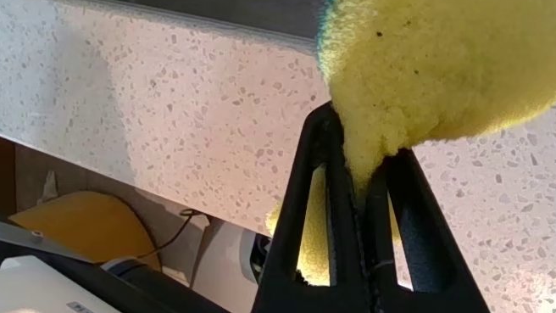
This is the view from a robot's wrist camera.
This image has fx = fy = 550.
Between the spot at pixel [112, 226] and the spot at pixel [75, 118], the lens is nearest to the spot at pixel [75, 118].
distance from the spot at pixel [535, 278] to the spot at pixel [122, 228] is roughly 138.8 cm
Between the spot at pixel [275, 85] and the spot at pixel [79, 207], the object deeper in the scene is the spot at pixel [79, 207].
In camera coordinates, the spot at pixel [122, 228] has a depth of 149.9 cm.
